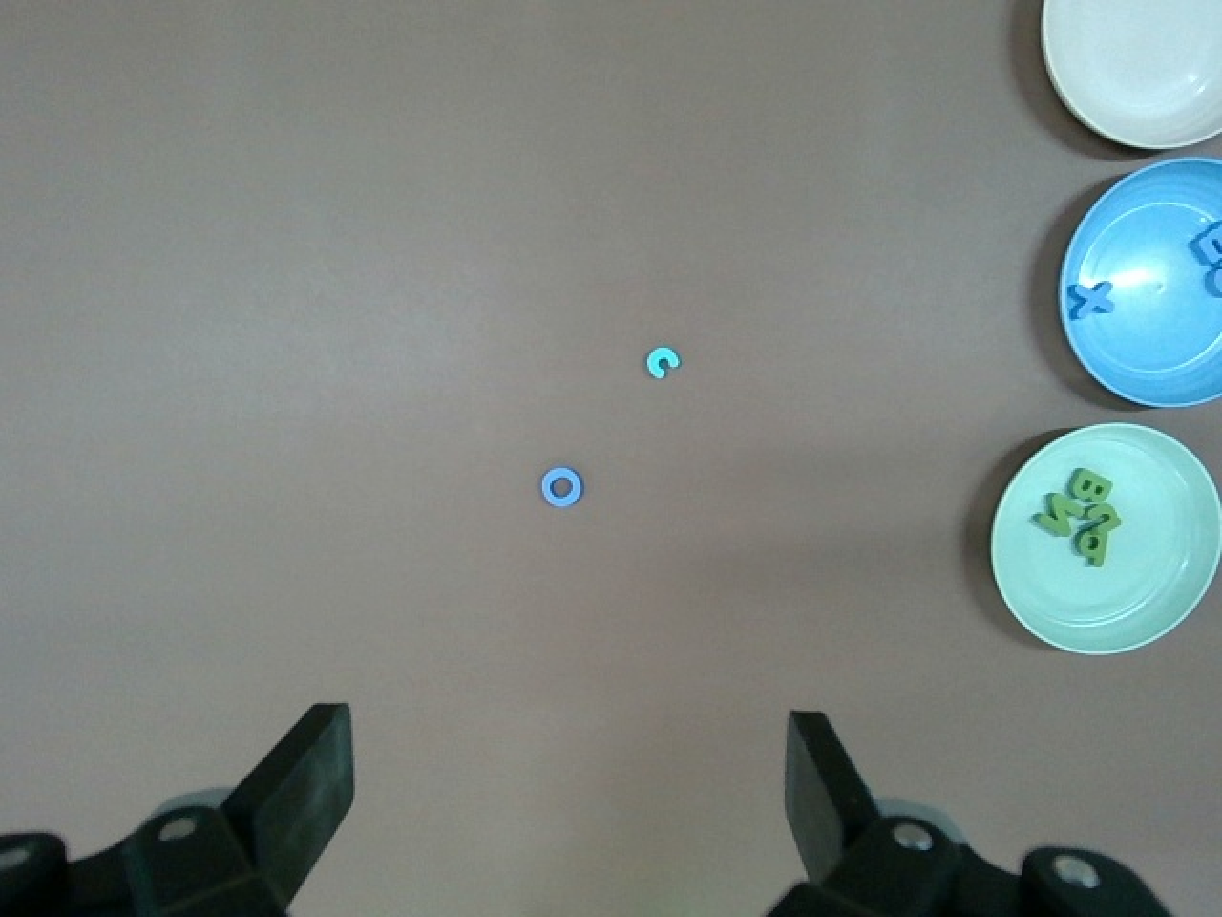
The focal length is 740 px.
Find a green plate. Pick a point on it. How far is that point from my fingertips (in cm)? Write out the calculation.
Where the fingertips would meet: pixel (570, 746), depth ≈ 16.4 cm
Green plate: pixel (1114, 602), depth ≈ 64.4 cm
Forward = object depth − fingertip depth = 64.4 − 16.4 = 48.0 cm
Right of the fingertips ≈ 44.6 cm
Down from the fingertips ≈ 5.7 cm
Straight-line distance = √(forward² + right² + down²) = √(48.0² + 44.6² + 5.7²) = 65.8 cm
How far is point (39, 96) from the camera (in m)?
0.578
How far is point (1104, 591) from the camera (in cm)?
64.2
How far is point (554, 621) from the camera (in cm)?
63.7
